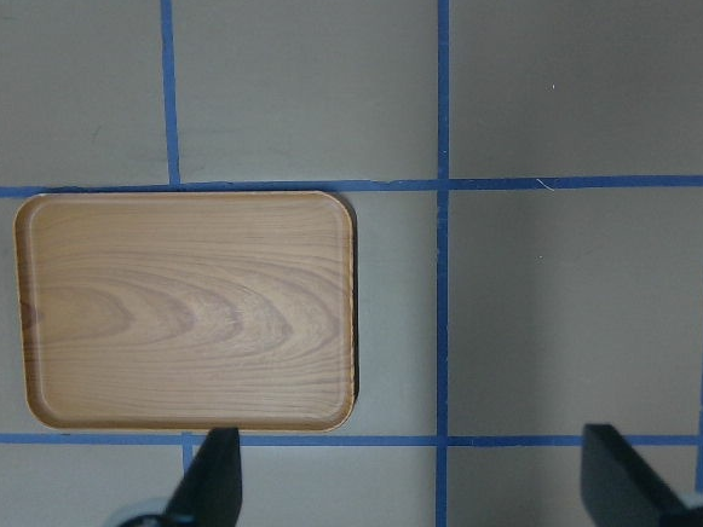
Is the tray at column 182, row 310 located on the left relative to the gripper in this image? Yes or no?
Yes.
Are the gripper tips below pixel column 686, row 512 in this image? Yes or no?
No.
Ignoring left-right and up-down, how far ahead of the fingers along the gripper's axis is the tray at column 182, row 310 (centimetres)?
35.9 centimetres.
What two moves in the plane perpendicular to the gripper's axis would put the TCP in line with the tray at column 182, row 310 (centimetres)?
18.5 centimetres left / 5.0 centimetres down.
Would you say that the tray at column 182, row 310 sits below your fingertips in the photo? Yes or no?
No.
